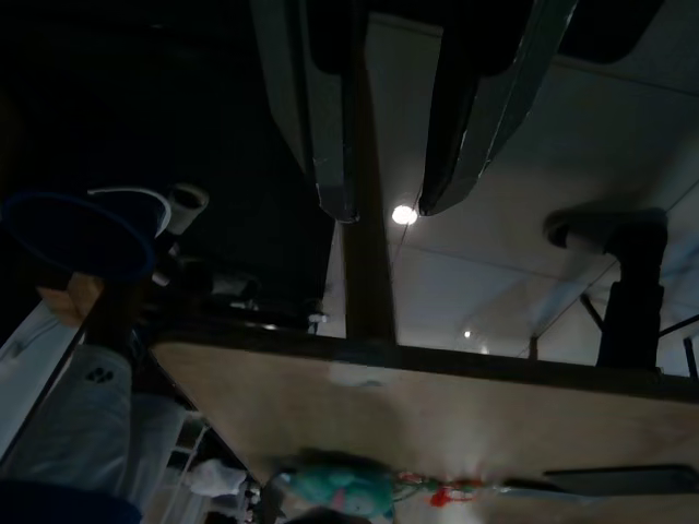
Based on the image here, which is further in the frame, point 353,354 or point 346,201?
point 353,354

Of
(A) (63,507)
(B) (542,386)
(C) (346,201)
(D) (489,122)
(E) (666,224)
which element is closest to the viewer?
(D) (489,122)

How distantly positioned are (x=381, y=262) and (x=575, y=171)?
768 mm

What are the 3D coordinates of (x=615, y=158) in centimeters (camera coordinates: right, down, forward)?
(58.4, -23.4, 96.1)

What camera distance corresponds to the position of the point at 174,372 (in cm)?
29.1

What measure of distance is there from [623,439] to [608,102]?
0.804 metres

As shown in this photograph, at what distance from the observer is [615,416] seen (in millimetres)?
262

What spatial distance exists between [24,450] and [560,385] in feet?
3.330

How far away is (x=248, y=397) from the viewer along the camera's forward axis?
1.017 feet

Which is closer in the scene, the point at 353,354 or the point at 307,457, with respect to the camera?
the point at 353,354

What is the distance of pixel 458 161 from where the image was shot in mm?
82

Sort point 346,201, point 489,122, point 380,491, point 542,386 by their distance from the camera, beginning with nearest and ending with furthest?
point 489,122, point 346,201, point 542,386, point 380,491

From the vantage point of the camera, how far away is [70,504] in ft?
2.781

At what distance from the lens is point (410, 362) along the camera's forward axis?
24.5 cm

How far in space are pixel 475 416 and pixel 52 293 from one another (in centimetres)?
141.5

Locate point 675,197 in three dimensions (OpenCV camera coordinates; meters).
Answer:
(0.761, -0.159, 1.020)

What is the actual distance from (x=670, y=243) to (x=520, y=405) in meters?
1.143

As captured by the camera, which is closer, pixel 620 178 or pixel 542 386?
pixel 542 386

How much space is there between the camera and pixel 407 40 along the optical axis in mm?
828

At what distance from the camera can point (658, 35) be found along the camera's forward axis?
30.54 inches

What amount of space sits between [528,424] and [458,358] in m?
0.087

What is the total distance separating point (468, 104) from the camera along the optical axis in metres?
0.070

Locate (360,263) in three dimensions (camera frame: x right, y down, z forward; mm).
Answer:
(11, -2, 437)
